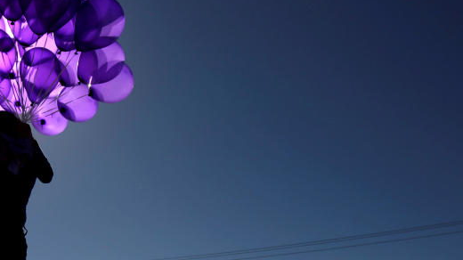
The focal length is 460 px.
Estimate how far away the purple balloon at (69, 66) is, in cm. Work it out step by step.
Endpoints: (68, 51), (71, 86)
Physical size ≈ 32.1 cm
Size in the image = √((71 − 68)² + (86 − 51)²) = 35 px
Depth = focal length × physical size / size in the image = 460 × 32.1 / 35 = 421.9 cm
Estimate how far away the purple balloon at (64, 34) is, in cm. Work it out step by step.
Endpoints: (72, 17), (72, 50)
Physical size ≈ 29.0 cm
Size in the image = 50 − 17 = 33 px
Depth = focal length × physical size / size in the image = 460 × 29.0 / 33 = 404.2 cm
